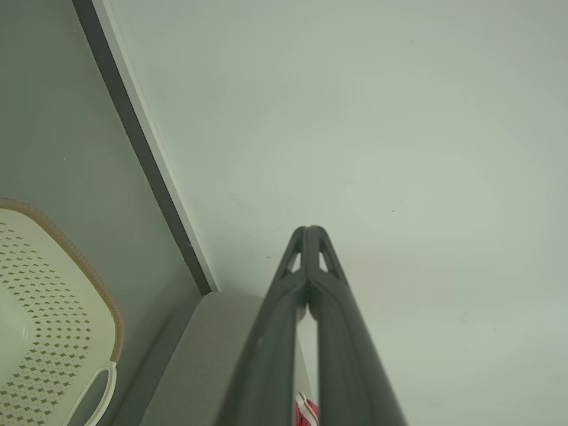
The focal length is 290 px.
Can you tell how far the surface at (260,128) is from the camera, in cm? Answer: Roughly 62.2 centimeters from the viewpoint.
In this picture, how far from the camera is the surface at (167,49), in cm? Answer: 57.2 centimeters, roughly.
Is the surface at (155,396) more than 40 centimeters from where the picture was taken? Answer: yep
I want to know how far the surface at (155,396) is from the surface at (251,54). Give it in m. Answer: Somewhere around 0.706 meters.
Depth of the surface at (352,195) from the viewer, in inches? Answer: The depth is 26.3 inches.
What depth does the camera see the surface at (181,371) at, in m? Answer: Close to 0.620 meters.
